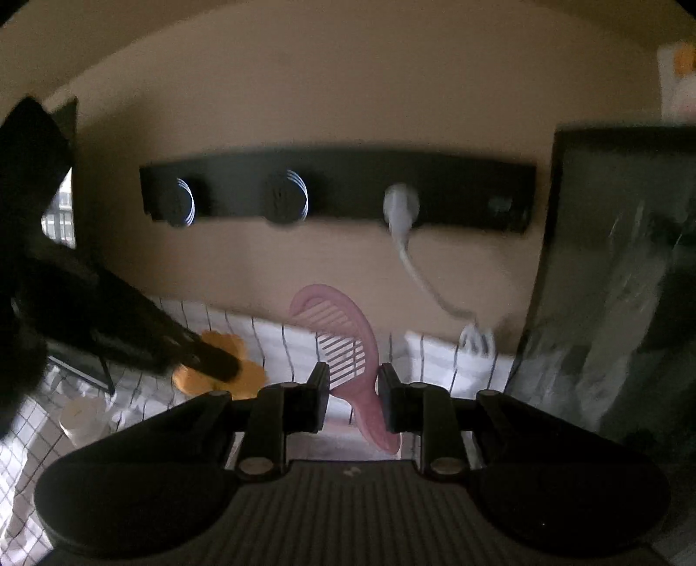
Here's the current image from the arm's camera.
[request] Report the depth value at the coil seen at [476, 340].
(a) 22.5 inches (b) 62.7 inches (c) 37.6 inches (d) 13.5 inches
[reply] (d) 13.5 inches
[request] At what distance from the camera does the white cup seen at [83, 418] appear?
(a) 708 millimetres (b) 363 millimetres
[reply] (b) 363 millimetres
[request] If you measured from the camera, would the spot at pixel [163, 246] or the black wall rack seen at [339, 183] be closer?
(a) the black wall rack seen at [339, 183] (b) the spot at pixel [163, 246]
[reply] (a) the black wall rack seen at [339, 183]
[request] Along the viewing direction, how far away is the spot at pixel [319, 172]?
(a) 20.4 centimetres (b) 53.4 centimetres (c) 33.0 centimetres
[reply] (c) 33.0 centimetres
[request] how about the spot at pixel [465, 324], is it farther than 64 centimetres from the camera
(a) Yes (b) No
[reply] (b) No
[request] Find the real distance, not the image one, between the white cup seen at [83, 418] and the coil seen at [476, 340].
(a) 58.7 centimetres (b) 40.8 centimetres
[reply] (a) 58.7 centimetres
